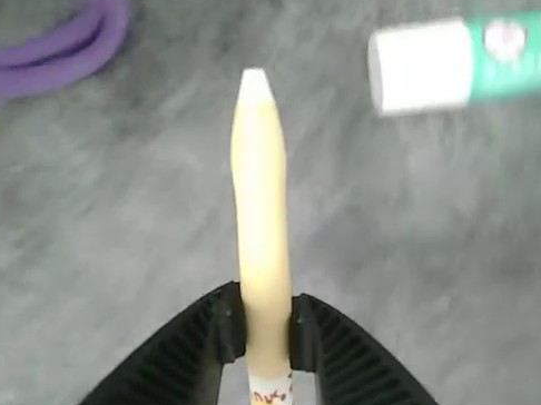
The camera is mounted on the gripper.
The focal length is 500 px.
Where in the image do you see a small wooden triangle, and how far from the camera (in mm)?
There isn't a small wooden triangle in this view.
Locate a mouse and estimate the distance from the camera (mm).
I don't see the mouse anywhere in the frame.
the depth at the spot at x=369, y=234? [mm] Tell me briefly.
Close to 161 mm.
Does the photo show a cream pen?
yes
